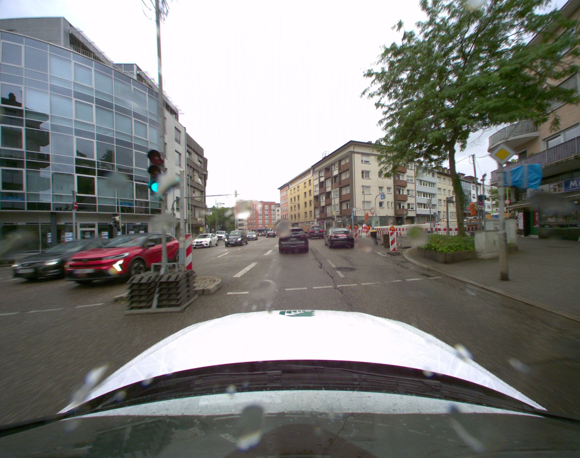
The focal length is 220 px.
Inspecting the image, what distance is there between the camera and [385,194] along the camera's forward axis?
4297 centimetres

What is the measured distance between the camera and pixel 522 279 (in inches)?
216

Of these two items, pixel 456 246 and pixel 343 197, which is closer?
pixel 456 246

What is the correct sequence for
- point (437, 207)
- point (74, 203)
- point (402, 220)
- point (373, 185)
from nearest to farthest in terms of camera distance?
point (74, 203), point (373, 185), point (402, 220), point (437, 207)

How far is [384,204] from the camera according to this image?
42.9 meters

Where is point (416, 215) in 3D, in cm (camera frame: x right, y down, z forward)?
(2636, -260, 4684)

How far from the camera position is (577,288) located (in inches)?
181

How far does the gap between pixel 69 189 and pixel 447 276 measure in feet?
83.4

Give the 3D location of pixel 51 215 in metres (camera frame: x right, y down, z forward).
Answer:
(-18.85, -0.91, 16.89)

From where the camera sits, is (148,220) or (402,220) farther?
(402,220)

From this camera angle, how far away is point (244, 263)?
31.5 feet

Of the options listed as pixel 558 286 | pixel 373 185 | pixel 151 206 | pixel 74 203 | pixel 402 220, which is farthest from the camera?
pixel 402 220

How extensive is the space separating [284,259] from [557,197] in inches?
588

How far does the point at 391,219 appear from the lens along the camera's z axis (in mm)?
43461

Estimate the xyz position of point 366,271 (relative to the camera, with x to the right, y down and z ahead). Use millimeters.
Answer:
(2458, 1465, 7356)

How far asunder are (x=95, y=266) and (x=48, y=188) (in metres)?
16.9

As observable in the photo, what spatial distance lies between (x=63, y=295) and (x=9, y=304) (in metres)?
0.90

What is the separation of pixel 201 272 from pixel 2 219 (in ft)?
69.7

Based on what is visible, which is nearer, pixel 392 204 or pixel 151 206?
pixel 151 206

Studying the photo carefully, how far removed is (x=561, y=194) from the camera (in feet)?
41.1

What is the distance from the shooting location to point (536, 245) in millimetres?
11083

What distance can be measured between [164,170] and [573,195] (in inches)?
690

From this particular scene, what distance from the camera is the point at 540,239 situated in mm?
13190
